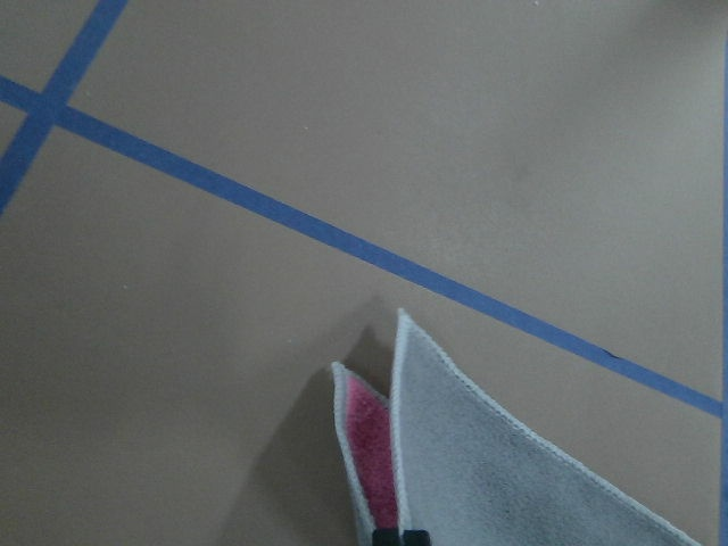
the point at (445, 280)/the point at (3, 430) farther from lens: The point at (445, 280)
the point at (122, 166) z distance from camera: 222 mm
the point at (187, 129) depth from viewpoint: 237 mm
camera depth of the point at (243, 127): 248 mm
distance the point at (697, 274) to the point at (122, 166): 350 mm
